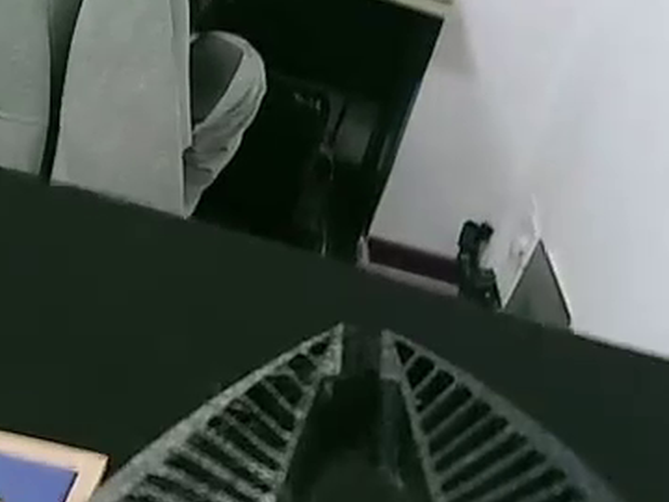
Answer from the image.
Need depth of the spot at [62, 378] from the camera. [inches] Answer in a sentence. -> In this image, the depth of the spot at [62, 378] is roughly 17.5 in.
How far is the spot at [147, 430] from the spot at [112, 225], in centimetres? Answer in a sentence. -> The spot at [147, 430] and the spot at [112, 225] sit about 18.0 cm from each other.
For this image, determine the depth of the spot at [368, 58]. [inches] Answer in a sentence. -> Along the camera's viewing axis, the spot at [368, 58] is 71.6 in out.
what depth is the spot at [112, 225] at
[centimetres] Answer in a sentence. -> The camera is separated from the spot at [112, 225] by 56.6 cm.
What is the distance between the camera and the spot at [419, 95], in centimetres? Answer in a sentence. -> The camera is separated from the spot at [419, 95] by 193.7 cm.
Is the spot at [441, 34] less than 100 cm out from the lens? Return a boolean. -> False
